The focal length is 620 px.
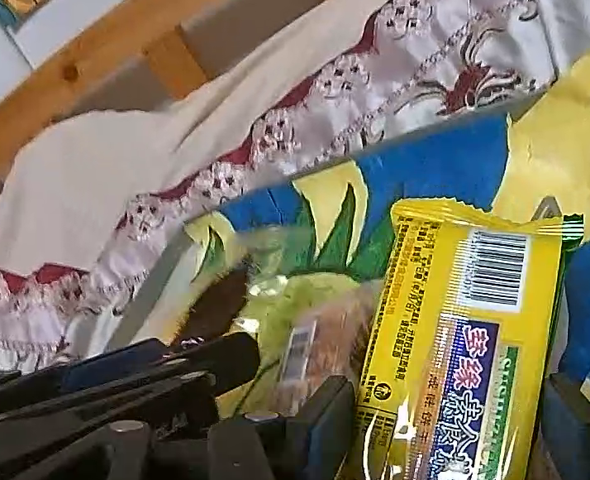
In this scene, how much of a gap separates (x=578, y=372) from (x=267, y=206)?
274mm

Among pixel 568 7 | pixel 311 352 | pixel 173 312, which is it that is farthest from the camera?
pixel 173 312

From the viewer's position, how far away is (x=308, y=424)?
107mm

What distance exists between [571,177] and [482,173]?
0.175ft

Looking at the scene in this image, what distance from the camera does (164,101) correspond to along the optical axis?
0.637 m

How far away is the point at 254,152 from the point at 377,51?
0.127 meters

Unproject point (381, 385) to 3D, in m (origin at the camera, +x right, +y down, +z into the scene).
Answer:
(0.020, 0.034, 0.142)

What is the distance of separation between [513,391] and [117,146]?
539mm

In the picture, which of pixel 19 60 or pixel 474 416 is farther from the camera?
pixel 19 60

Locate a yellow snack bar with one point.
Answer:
(454, 391)

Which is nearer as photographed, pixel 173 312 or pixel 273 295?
pixel 273 295

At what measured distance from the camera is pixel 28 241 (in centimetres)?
60.3

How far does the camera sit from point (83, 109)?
65.1 cm

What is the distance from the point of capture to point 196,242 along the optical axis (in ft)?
1.569

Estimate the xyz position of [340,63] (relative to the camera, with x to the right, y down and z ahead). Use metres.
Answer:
(0.032, -0.138, 0.473)

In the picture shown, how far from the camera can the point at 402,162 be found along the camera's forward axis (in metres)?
0.342

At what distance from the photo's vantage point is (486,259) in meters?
0.148

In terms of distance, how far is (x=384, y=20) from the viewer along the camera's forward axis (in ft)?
1.462
